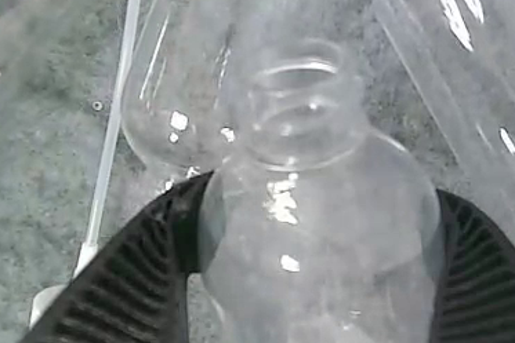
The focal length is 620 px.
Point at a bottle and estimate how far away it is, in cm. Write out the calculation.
Location: (321, 238)
Edges: (200, 235), (441, 235)
Span in the image = 441 − 200 = 241 px
Actual span ≈ 4.7 cm
Distance = focal length × actual span ÷ span in the image = 620 × 4.7 ÷ 241 = 12.1 cm
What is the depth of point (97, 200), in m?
0.185
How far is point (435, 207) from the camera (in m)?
0.124
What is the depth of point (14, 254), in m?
0.186
